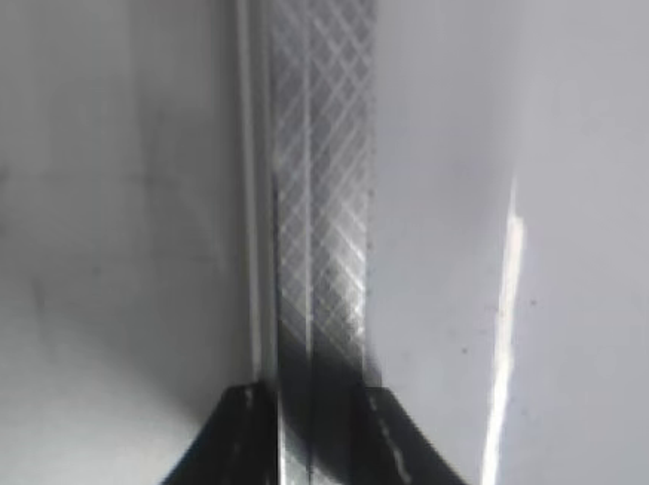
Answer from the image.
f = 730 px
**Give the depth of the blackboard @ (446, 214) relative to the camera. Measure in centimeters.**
14.4 cm.

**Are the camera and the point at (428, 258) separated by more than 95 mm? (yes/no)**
Yes.

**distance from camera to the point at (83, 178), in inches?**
4.8 in.

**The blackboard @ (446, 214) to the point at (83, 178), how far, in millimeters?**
68 mm.

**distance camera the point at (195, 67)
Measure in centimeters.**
12.0 cm.

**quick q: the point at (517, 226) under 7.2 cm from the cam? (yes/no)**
No.

